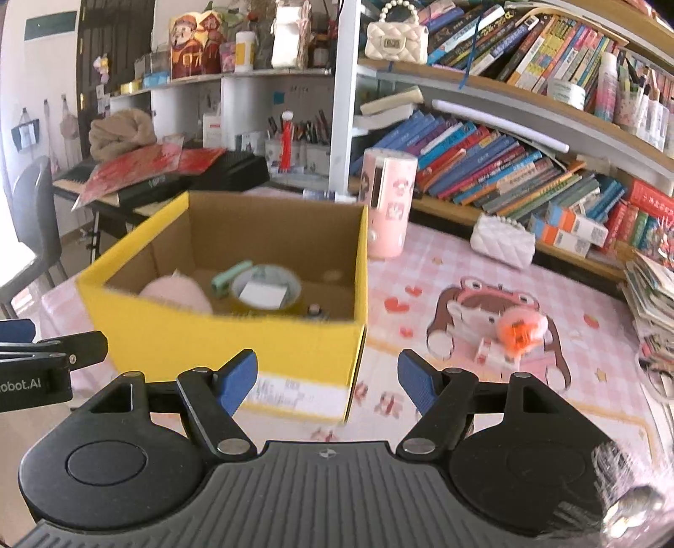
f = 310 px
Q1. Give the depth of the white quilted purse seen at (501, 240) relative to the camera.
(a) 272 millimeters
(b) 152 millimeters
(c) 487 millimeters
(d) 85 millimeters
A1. (c)

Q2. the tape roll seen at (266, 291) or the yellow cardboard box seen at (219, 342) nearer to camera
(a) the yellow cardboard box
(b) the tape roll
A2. (a)

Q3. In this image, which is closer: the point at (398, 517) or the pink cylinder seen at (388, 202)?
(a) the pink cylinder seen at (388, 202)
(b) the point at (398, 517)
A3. (b)

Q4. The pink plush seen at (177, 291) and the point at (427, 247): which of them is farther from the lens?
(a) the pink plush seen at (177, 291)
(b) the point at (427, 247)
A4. (b)

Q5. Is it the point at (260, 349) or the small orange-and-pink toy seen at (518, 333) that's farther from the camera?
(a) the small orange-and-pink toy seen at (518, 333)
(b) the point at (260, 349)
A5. (a)

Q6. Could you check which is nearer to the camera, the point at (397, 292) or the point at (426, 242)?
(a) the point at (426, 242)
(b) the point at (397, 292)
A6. (b)

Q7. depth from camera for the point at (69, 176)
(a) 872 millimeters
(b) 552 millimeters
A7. (a)

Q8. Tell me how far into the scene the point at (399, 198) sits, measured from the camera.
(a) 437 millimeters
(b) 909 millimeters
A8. (a)

